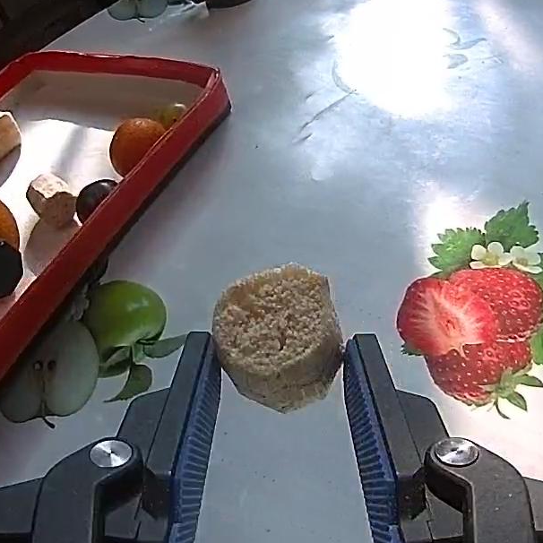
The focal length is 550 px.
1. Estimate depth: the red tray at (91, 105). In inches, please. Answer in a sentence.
Seen from the camera, the red tray at (91, 105) lies at a depth of 14.7 inches.
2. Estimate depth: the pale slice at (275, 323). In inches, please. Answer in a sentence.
Seen from the camera, the pale slice at (275, 323) lies at a depth of 4.3 inches.
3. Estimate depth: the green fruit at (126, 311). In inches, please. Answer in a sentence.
Seen from the camera, the green fruit at (126, 311) lies at a depth of 9.6 inches.
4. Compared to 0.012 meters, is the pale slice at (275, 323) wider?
Yes
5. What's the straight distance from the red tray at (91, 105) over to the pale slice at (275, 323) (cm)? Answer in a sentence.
A string stretched from the red tray at (91, 105) to the pale slice at (275, 323) would measure 31.1 centimeters.
